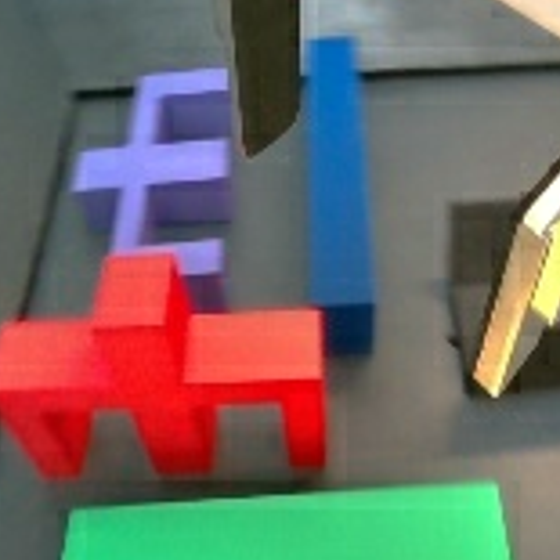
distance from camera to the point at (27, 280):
386 mm
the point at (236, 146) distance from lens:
444 mm
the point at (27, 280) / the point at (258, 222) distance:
153 mm
